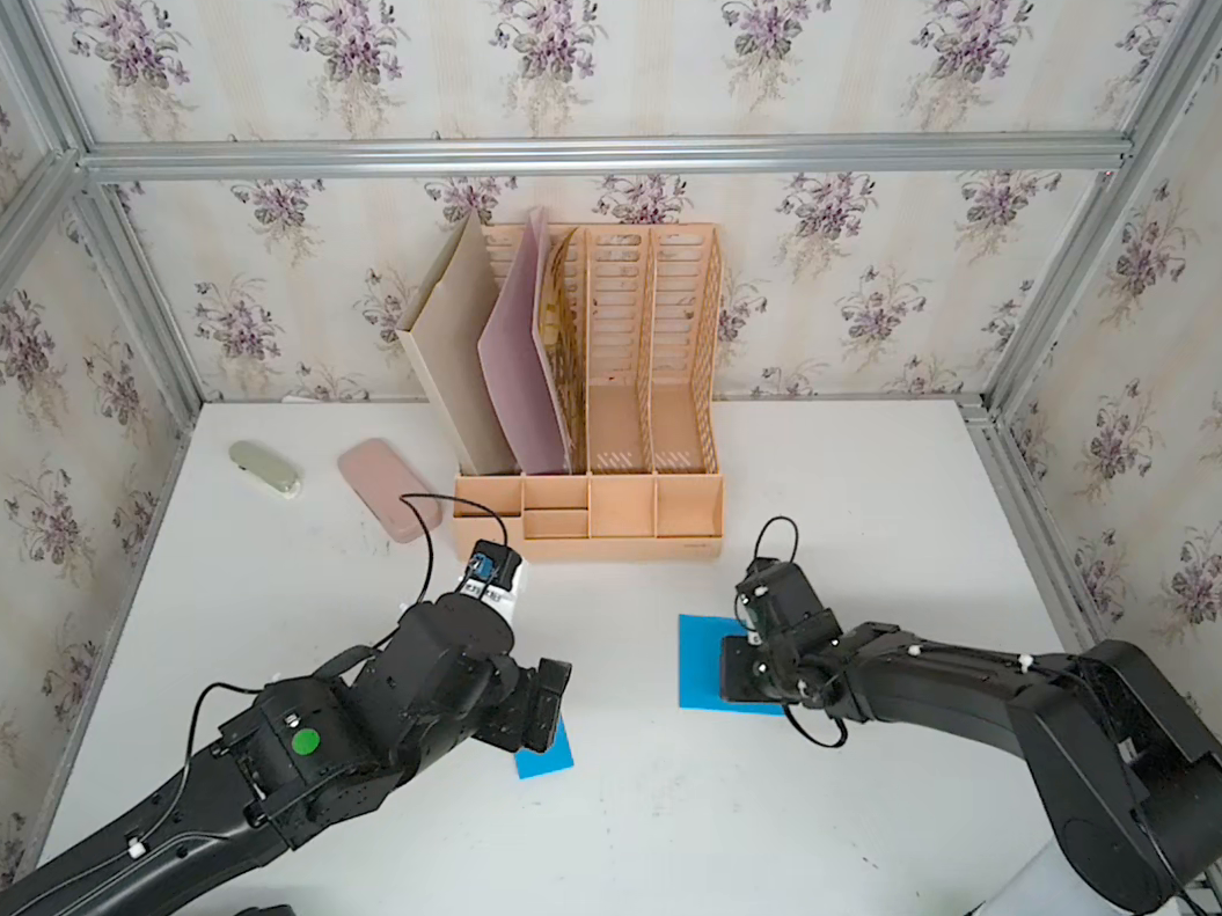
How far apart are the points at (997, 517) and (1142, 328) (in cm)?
27.9
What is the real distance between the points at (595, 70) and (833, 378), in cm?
57.1
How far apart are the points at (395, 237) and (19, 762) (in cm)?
72.0
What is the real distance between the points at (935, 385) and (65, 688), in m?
1.226
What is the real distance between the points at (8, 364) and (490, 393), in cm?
49.6
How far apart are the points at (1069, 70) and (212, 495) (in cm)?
114.3
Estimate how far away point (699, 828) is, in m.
0.852
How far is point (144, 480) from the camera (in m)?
1.135
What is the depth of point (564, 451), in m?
1.025
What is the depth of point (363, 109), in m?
0.955
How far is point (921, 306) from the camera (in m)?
1.173
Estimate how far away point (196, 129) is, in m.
0.967
